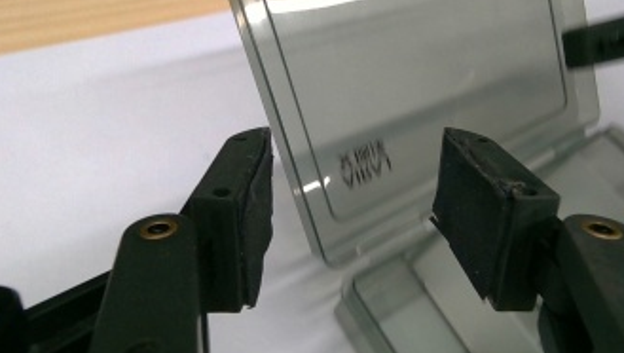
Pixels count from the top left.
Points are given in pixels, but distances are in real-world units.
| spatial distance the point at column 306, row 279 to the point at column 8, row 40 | 9.7 in |
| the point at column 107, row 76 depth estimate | 9.4 in |
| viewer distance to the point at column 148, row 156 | 8.5 in |
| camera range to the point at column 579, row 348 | 2.6 in |
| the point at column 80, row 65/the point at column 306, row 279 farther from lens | the point at column 80, row 65 |
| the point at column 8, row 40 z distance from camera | 10.5 in |
